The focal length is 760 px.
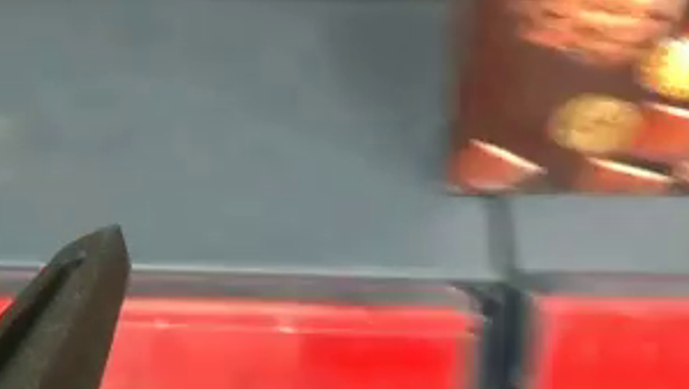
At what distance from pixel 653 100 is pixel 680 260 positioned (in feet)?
0.15

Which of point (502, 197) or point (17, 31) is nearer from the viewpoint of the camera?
point (502, 197)

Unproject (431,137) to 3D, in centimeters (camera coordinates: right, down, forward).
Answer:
(2.7, -1.7, 24.2)

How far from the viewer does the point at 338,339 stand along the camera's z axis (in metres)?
0.20

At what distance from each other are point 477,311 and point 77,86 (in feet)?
0.51

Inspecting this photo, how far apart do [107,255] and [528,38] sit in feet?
0.39

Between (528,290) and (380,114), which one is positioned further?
(380,114)

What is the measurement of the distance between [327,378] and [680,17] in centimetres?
12.8

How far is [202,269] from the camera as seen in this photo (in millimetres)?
208

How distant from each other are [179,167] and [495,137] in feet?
0.32

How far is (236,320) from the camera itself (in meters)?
0.20

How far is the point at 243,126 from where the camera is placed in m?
0.25

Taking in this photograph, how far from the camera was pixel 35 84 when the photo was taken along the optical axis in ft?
0.87

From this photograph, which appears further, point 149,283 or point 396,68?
point 396,68

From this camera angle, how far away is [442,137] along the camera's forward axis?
24.2 centimetres

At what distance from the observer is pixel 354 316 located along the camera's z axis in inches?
7.81

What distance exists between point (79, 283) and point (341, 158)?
13.8 centimetres

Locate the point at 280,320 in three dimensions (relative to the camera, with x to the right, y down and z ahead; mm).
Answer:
(-17, 34, 199)

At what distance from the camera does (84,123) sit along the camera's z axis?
250mm

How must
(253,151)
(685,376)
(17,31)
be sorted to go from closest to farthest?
1. (685,376)
2. (253,151)
3. (17,31)

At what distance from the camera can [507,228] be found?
216 mm

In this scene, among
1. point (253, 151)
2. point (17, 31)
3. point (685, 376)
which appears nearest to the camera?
point (685, 376)

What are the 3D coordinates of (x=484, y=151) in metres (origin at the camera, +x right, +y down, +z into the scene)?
(0.039, -0.011, 0.211)
